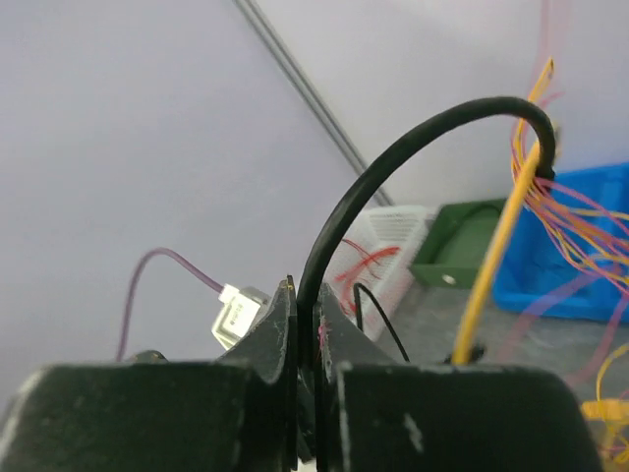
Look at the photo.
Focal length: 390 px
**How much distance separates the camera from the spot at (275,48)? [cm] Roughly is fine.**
88 cm.

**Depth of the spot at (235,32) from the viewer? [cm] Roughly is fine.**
84 cm.

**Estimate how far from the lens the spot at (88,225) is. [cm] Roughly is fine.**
70 cm.

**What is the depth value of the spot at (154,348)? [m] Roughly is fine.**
0.78 m.

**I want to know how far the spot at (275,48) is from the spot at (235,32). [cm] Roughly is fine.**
9 cm.

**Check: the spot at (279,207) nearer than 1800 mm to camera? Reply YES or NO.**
YES.

